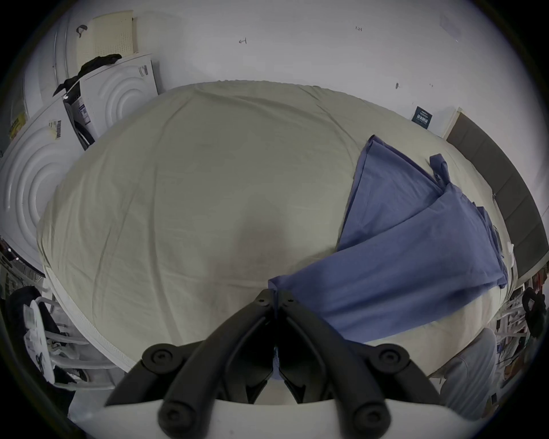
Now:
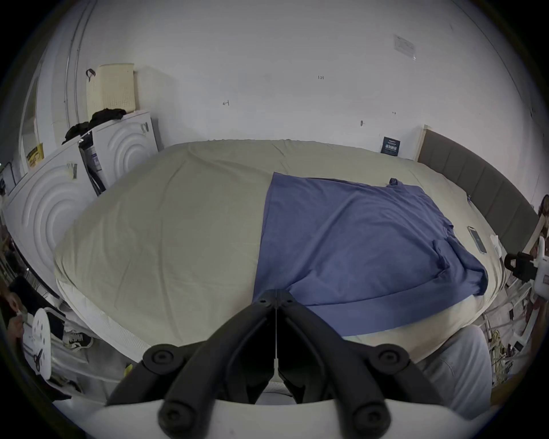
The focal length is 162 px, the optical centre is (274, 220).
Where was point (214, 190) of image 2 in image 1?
[235, 126]
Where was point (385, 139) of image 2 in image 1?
[418, 109]
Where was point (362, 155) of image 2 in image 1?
[397, 118]
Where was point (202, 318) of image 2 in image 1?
hidden
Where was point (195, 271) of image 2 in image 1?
[212, 255]
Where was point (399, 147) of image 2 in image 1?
[430, 120]
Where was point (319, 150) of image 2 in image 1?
[354, 102]
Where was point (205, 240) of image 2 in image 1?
[227, 197]
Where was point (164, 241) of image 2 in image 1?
[158, 200]
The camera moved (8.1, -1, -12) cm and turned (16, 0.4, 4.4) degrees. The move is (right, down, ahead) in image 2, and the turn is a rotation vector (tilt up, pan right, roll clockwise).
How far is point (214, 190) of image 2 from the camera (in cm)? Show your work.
Match in image 1: (235, 126)
Lens distortion: too large to triangulate
Depth ≈ 45.2 cm
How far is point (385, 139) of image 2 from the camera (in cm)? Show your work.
Match in image 1: (418, 109)
Lens distortion: too large to triangulate
Depth ≈ 99.1 cm
